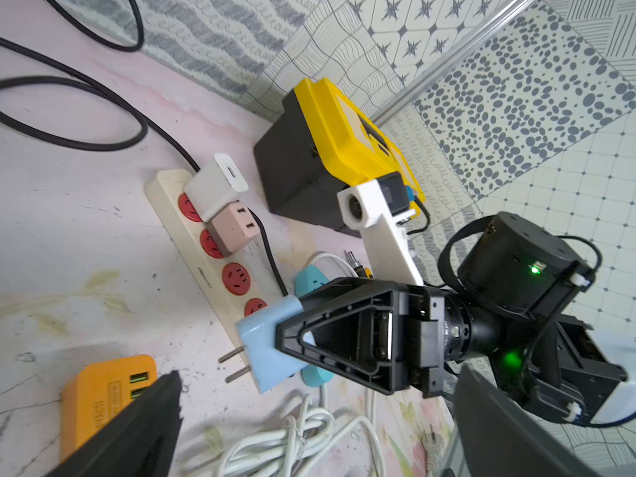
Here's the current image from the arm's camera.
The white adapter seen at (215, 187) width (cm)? 6 cm
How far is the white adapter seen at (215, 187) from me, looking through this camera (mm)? 306 mm
